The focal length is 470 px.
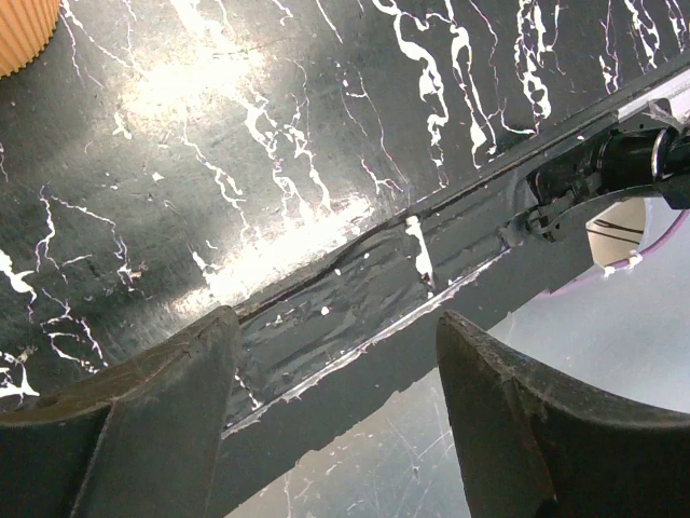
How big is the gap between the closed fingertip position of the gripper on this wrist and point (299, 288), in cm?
19.0

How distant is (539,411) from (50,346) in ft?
0.94

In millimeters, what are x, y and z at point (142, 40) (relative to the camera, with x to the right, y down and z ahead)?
(-121, -131, 278)

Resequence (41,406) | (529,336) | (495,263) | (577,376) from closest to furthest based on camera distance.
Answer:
(41,406), (495,263), (529,336), (577,376)

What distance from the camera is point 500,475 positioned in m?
0.09

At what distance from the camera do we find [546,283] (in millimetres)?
438

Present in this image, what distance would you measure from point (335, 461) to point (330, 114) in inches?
10.32

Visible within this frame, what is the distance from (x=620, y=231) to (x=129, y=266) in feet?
1.50

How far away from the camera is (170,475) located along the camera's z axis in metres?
0.09

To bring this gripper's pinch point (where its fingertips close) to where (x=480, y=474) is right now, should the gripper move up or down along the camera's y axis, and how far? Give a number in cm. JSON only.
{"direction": "down", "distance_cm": 2.9}

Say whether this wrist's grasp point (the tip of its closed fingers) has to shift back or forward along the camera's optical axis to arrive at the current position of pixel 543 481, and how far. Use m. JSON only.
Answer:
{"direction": "back", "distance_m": 0.077}

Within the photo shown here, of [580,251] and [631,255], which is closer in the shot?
[580,251]

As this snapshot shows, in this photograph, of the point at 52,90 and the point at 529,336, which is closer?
the point at 52,90

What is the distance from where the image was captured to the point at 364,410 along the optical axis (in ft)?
1.21

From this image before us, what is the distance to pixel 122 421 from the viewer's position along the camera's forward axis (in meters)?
0.07

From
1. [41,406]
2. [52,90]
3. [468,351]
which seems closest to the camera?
[41,406]

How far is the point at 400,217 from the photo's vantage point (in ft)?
1.20

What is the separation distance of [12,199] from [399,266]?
0.26 m

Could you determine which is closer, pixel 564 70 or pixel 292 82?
pixel 292 82

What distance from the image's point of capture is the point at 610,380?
49.4cm

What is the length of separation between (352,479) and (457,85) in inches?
12.87

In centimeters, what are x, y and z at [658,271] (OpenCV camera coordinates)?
(34.5, 1.4, 50.9)

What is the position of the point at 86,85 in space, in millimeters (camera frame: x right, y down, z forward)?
(-150, -100, 269)

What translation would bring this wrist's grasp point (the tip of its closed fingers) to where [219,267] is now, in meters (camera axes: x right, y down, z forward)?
(-0.081, -0.014, 0.161)

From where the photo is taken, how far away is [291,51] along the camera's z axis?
0.32 m

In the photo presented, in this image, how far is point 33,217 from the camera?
264 millimetres

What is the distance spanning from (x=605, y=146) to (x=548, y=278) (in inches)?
5.19
